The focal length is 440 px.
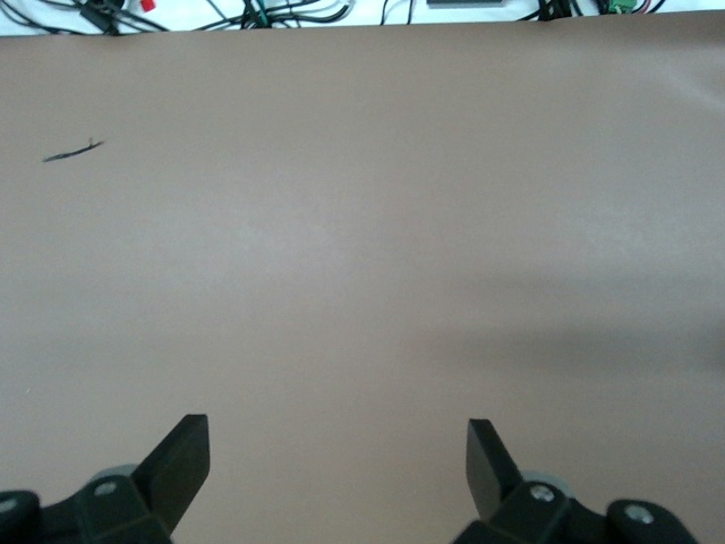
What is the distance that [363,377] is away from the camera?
580 millimetres

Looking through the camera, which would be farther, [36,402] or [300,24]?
[36,402]

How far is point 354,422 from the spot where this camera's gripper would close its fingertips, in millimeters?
439

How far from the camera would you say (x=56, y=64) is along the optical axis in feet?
1.957

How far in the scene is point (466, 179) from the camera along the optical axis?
1.845 ft

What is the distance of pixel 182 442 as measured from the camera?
131 millimetres

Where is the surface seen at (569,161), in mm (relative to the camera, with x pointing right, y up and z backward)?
(257, 146, -552)

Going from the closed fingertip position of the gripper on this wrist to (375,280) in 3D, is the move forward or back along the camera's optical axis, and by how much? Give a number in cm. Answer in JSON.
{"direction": "forward", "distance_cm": 41.1}

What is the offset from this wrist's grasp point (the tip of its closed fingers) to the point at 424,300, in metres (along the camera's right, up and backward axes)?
(0.086, 0.031, -0.407)

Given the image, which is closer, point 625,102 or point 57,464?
point 625,102

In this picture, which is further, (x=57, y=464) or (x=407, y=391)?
(x=57, y=464)

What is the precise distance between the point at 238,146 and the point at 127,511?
1.805 feet

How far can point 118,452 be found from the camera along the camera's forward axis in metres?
0.610

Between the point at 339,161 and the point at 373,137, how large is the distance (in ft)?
0.176

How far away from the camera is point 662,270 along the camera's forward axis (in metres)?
0.547

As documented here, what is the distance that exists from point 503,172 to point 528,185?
0.116 feet

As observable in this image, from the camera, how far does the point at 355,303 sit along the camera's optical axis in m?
0.578

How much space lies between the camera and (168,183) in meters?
0.592

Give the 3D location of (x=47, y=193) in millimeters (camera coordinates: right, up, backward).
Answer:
(-444, 116, -605)

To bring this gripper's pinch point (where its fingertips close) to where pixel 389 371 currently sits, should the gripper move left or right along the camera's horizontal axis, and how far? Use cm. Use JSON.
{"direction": "right", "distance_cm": 4.1}

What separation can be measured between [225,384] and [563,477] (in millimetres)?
461

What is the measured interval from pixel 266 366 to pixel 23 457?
1.253ft

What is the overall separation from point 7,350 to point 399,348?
554mm

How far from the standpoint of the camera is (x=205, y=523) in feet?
1.980

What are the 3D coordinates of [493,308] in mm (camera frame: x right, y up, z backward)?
(164, -41, -565)
